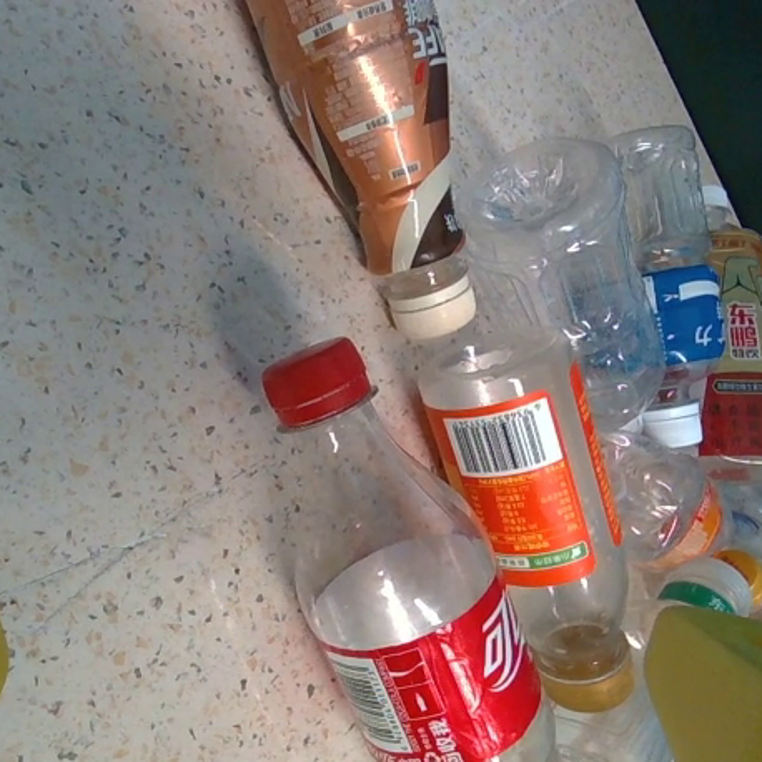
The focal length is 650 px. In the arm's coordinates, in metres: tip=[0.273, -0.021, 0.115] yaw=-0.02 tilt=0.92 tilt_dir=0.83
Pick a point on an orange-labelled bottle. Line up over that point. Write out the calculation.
Orange-labelled bottle: at (523, 484)
Where the gripper would land: (65, 575)
Offset right in the image ~ 0.140 m
Offset up in the image ~ 0.026 m
Image right, in the arm's axes = (cos(yaw), sin(yaw)) = (cos(-0.02), sin(-0.02)) = (1.000, -0.020)
Image up, in the arm's axes = (-sin(yaw), cos(yaw)) = (0.020, 1.000)
Move = offset right * image right + offset up * image up = 0.140 * (1.000, -0.020) + 0.026 * (0.020, 1.000) = (0.141, 0.023) m
Goal = tip + move = (0.273, -0.021) + (0.141, 0.023) = (0.414, 0.002) m
Length of the move = sqrt(0.141**2 + 0.023**2) = 0.143 m
Lined up to begin with (within 0.02 m)? 0.143 >= 0.02, so no
